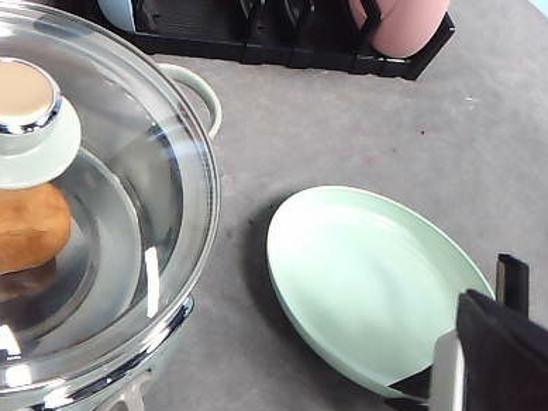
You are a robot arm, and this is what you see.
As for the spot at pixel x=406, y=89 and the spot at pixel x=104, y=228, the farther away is the spot at pixel x=406, y=89.
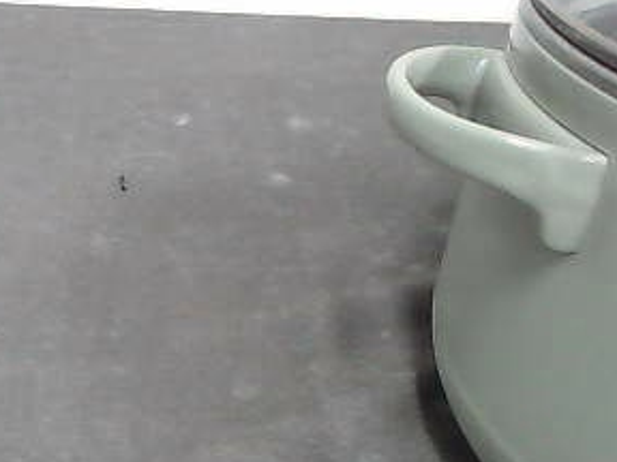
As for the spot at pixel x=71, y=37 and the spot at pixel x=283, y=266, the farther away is the spot at pixel x=71, y=37.
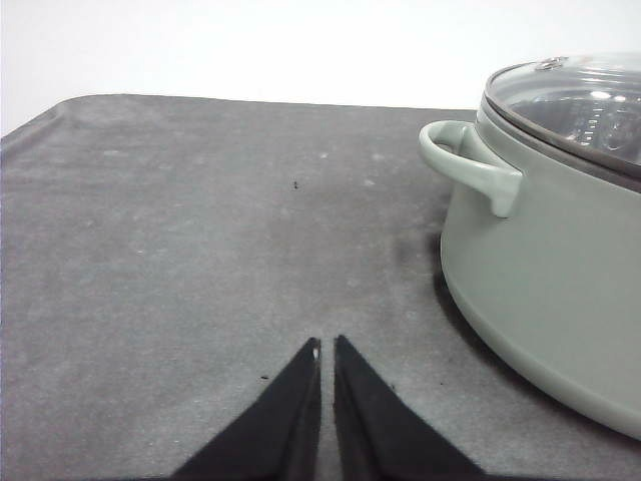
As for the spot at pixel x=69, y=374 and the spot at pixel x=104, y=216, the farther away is the spot at pixel x=104, y=216.
